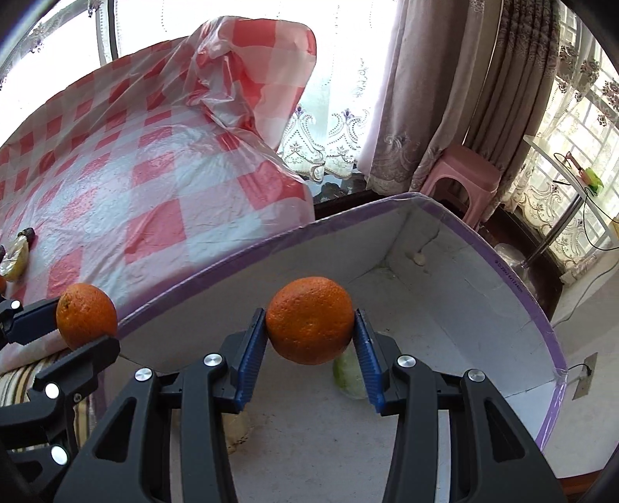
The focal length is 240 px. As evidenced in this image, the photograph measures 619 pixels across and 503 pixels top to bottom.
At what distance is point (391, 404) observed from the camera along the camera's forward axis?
0.199ft

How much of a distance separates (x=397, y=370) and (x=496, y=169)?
1.152m

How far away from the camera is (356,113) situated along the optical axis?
87.2cm

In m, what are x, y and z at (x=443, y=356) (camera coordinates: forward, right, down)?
(0.218, 0.149, 0.116)

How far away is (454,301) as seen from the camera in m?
0.217

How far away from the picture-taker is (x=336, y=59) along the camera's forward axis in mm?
669

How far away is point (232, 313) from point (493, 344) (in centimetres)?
25.7

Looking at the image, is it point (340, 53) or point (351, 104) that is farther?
point (351, 104)

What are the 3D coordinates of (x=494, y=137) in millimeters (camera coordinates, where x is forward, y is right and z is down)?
(861, 963, -603)

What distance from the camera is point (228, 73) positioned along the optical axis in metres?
0.225

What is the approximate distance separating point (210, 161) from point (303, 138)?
0.842m

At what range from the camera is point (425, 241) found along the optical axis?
225 millimetres

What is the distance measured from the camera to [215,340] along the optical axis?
0.636ft

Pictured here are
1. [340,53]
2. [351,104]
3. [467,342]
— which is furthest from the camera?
[351,104]

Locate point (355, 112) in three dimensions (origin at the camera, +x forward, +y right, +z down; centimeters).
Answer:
(86.7, 18.9, -58.2)

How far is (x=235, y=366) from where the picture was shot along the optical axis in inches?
2.87

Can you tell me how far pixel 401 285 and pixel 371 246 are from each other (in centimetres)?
7.8

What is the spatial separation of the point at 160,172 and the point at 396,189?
103.1 cm

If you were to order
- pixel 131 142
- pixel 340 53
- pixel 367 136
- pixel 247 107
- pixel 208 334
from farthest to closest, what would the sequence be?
pixel 367 136
pixel 340 53
pixel 131 142
pixel 247 107
pixel 208 334

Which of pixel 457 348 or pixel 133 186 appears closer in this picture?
pixel 133 186

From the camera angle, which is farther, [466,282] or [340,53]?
[340,53]

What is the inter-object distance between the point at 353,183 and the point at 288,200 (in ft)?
3.484

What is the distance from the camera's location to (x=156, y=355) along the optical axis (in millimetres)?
154
